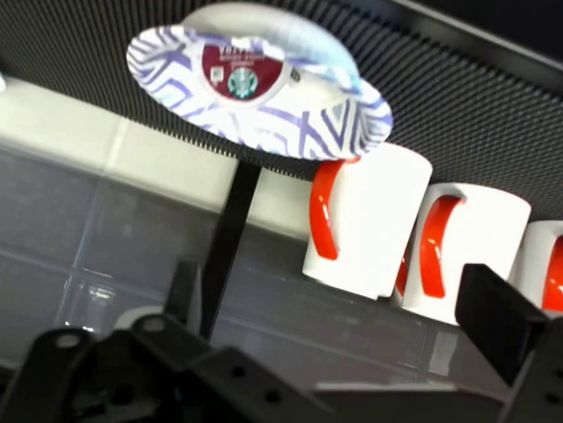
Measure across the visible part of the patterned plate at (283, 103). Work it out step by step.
Actual size ≈ 14.1 cm
Edge pixels: (129, 45), (383, 141)
Size in the image = √((383 − 129)² + (141 − 45)²) = 272 px
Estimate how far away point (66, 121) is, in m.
0.494
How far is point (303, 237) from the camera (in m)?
0.528
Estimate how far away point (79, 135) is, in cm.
49.6
